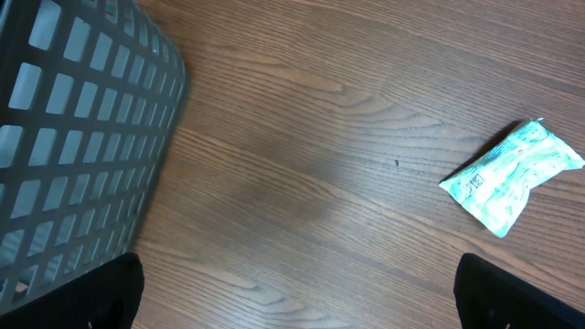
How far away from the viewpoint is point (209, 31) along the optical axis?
0.397 metres

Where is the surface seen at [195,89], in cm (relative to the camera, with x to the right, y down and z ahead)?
(-13.4, -10.3, 40.1)

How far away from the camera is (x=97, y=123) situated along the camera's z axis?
9.47 inches

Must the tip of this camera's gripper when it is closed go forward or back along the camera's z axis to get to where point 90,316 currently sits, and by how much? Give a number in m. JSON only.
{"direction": "back", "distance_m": 0.022}

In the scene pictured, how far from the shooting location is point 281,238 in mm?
392

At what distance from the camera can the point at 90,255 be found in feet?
0.996

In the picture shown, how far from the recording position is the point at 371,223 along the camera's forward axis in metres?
0.378

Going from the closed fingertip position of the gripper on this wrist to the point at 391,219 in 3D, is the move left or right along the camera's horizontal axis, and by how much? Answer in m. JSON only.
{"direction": "right", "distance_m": 0.124}

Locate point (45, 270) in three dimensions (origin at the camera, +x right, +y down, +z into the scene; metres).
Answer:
(-0.207, 0.087, 0.244)

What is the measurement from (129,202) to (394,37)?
38.1cm

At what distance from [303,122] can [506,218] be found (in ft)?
0.859

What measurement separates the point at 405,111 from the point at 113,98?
1.038 ft

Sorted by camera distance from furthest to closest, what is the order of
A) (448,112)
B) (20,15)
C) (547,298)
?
(448,112)
(20,15)
(547,298)

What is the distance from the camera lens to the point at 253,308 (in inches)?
15.68

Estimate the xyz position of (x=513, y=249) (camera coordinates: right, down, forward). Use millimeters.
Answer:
(268, 103, 360)

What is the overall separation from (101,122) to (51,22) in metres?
0.092

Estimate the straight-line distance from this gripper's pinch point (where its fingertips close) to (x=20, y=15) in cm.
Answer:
18.7

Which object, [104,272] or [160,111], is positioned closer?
[104,272]

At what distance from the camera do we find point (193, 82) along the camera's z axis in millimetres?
401

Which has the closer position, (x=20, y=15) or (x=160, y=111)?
(x=20, y=15)

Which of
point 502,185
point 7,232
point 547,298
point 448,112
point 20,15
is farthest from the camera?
point 448,112

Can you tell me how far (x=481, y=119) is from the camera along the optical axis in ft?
1.186

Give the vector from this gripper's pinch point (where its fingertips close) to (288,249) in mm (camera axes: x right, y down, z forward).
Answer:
(-7, 78, 296)

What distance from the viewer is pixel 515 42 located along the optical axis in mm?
355

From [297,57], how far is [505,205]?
304 millimetres

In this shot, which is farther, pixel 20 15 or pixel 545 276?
pixel 545 276

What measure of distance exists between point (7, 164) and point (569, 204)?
534 millimetres
